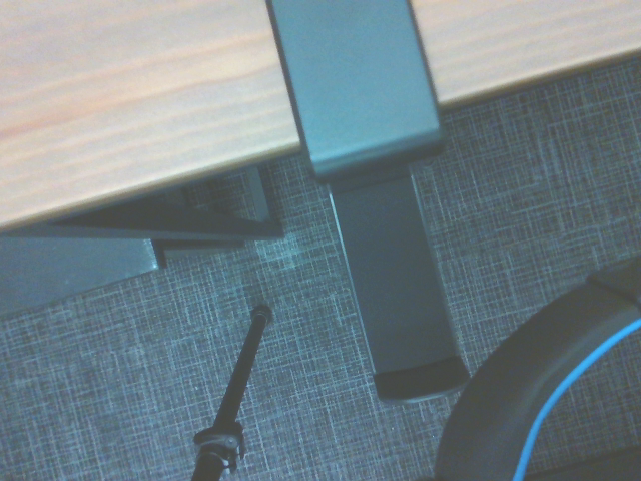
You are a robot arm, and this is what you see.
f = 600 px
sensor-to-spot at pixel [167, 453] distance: 34.8 inches
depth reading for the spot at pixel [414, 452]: 33.8 inches
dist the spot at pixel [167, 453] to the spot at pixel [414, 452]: 13.9 inches
